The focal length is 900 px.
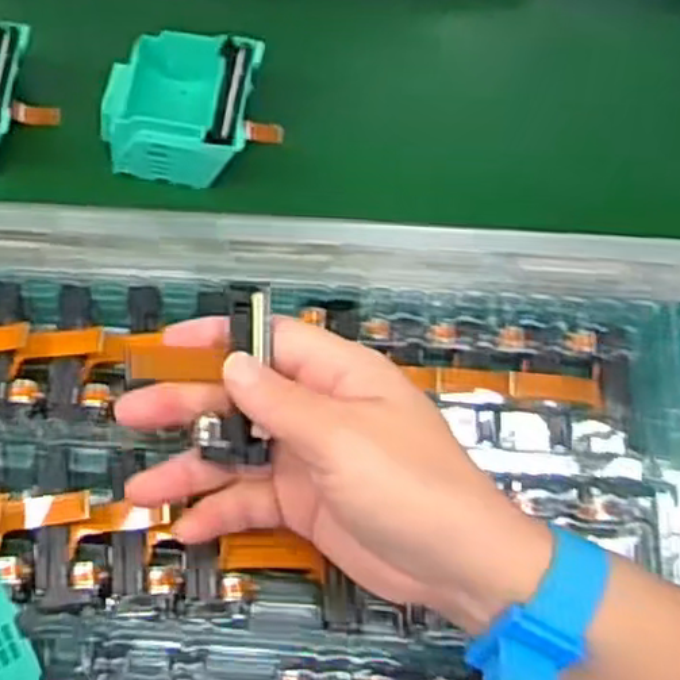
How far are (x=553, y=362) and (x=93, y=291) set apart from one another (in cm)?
22.5

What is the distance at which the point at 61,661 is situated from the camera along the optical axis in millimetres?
363

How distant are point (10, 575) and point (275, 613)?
11.4 cm

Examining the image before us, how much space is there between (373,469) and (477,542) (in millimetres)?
41

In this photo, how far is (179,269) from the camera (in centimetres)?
42.8

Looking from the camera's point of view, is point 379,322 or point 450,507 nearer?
point 450,507

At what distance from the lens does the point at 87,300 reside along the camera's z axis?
41.4 centimetres

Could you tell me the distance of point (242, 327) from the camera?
1.090ft

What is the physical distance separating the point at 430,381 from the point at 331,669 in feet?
0.470

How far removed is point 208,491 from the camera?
0.335 m

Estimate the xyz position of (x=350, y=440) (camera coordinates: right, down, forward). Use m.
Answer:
(0.003, 0.033, 0.298)

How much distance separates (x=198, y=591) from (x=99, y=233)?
198 mm

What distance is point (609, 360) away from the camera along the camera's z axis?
45.5 cm

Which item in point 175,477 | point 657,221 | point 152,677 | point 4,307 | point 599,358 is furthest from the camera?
point 657,221

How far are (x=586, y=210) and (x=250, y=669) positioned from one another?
21.30 inches

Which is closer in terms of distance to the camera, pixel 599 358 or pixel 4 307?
pixel 4 307

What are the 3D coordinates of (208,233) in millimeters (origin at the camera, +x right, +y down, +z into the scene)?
(-70, -57, 479)

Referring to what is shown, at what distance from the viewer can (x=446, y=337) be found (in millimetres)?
450

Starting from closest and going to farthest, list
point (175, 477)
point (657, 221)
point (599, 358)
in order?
point (175, 477), point (599, 358), point (657, 221)

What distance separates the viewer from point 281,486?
1.131 feet

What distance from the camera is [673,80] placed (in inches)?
29.86

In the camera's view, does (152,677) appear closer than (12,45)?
Yes

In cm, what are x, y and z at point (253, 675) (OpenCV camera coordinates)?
(-3.6, 14.3, 37.2)
